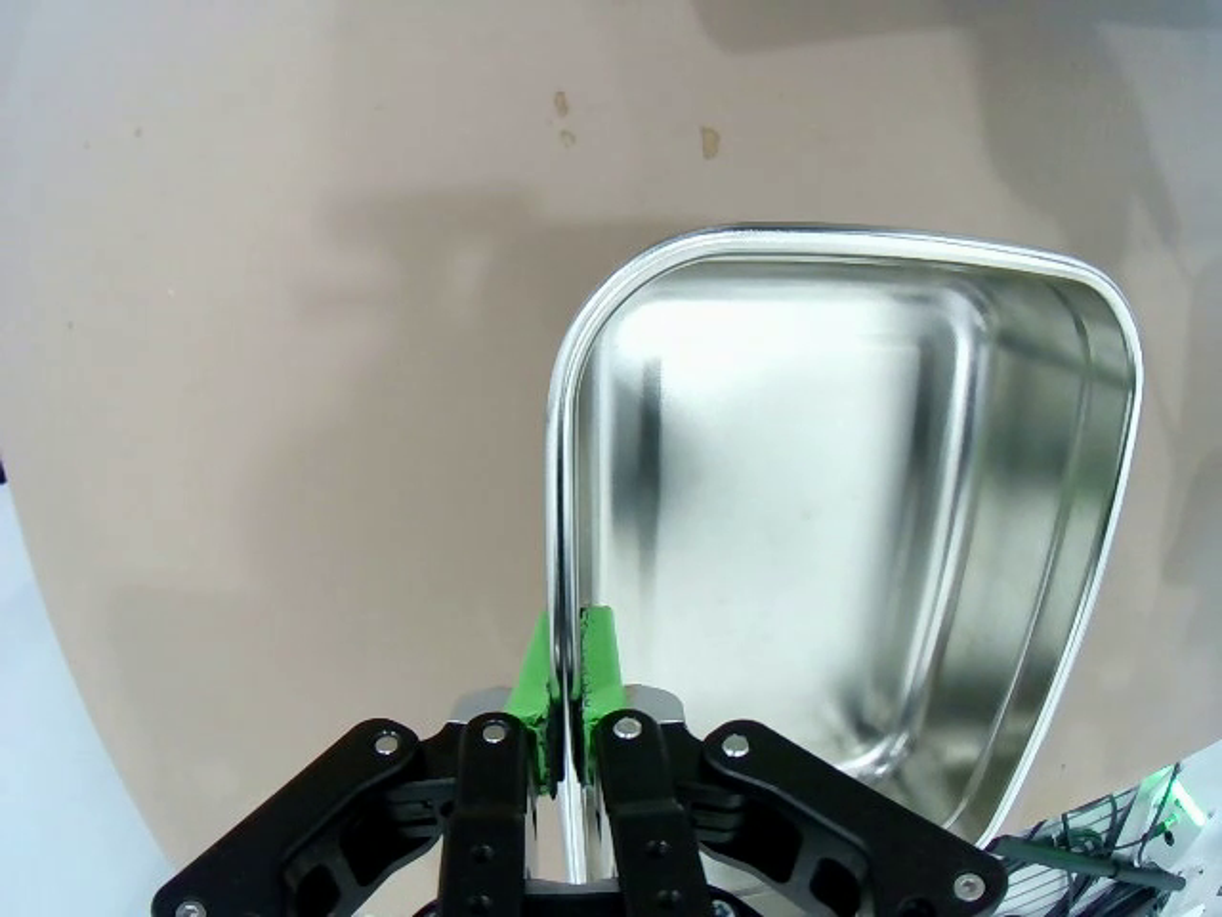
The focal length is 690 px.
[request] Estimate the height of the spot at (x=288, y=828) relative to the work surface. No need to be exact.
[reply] 20 centimeters.
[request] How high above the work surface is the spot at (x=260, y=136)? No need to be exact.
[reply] 0 centimeters.
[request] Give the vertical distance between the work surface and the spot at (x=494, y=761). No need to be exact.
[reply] 19 centimeters.
